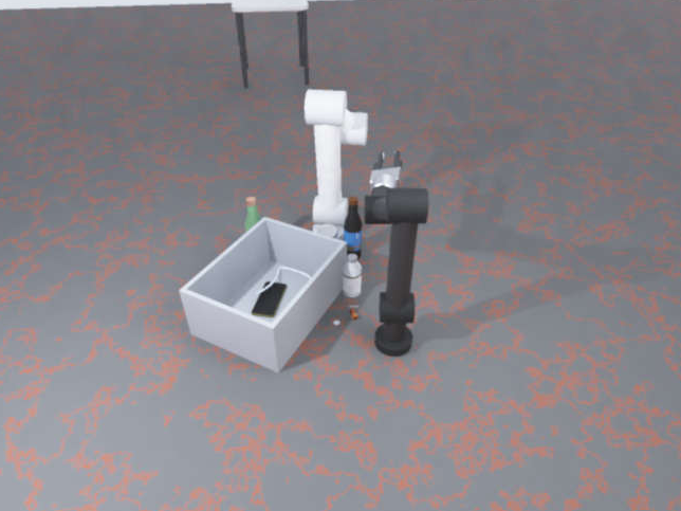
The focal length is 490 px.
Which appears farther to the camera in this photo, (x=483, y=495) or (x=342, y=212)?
(x=342, y=212)

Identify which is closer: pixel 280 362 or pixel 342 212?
pixel 280 362

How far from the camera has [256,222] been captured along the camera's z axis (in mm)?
1581

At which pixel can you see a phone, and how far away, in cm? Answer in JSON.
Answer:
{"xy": [269, 299], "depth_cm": 150.3}

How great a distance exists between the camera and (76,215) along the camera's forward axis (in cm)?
189.4

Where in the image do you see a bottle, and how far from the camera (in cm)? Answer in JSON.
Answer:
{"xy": [353, 229], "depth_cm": 159.1}

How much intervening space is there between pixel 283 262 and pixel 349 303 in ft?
0.936

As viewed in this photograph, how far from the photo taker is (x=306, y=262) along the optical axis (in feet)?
5.220

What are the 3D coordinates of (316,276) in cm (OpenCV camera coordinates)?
(-6.7, 5.8, 134.6)

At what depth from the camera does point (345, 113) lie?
4.770 ft

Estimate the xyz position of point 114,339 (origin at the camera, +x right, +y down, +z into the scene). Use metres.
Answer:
(-0.646, 0.238, 1.392)

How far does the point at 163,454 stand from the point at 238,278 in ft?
1.853

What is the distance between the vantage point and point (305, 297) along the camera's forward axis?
1312 millimetres

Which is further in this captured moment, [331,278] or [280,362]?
[331,278]

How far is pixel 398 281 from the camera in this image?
1.199 m

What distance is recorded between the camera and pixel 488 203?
1.963 metres

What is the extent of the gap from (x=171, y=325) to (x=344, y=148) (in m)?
1.279

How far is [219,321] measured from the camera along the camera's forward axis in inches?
50.83

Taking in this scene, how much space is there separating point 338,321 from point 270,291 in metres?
0.248
